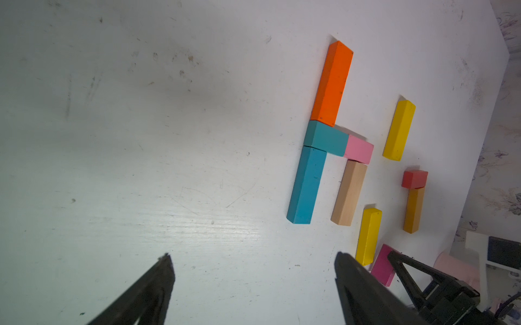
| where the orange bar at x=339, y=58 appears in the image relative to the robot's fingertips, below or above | Above |
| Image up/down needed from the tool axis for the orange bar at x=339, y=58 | Up |
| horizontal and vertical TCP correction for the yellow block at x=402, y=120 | 24 cm to the right, 1 cm up |
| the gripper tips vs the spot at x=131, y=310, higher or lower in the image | Higher |
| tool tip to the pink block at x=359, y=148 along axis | 17 cm |
